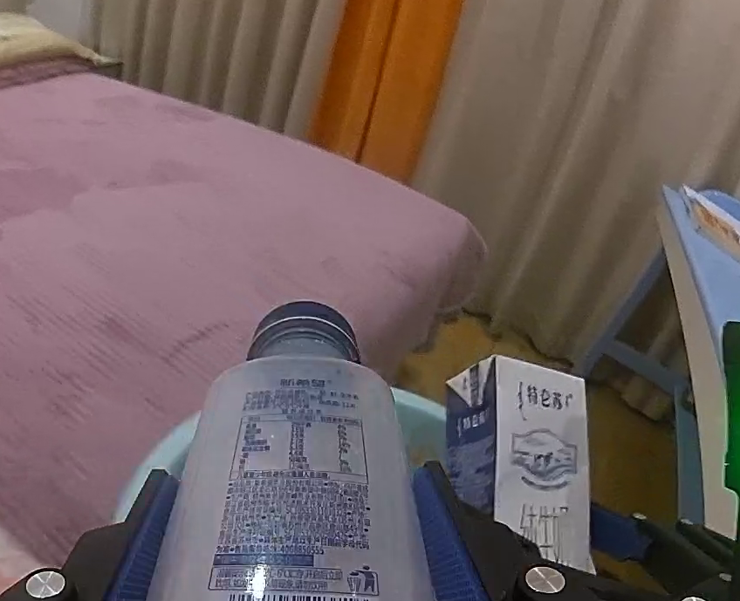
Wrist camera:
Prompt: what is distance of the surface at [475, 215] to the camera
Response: Roughly 1.75 metres

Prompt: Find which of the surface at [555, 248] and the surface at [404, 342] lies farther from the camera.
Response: The surface at [555, 248]

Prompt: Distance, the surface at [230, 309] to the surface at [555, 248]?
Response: Roughly 1.28 metres

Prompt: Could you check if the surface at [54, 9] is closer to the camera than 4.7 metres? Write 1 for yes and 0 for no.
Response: 1

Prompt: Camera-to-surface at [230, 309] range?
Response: Roughly 0.66 metres

